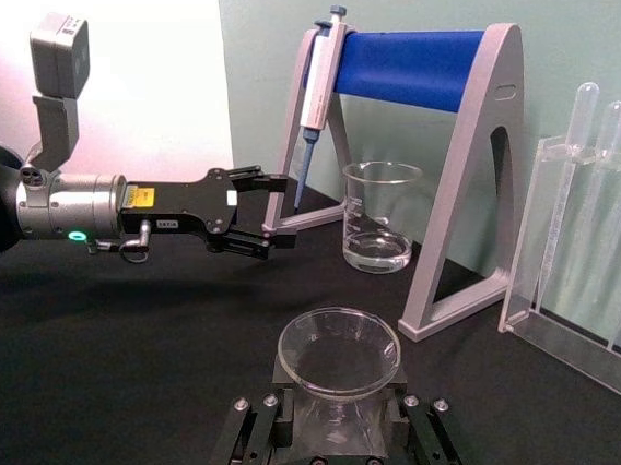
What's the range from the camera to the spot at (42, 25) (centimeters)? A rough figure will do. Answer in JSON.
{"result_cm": 26}
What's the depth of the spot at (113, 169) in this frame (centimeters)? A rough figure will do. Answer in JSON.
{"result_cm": 95}
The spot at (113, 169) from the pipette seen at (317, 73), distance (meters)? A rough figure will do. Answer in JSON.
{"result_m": 0.64}
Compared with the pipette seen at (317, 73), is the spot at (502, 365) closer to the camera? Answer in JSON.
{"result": true}
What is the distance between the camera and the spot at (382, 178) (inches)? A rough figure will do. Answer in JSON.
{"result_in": 21}
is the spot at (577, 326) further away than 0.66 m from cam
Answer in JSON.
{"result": false}
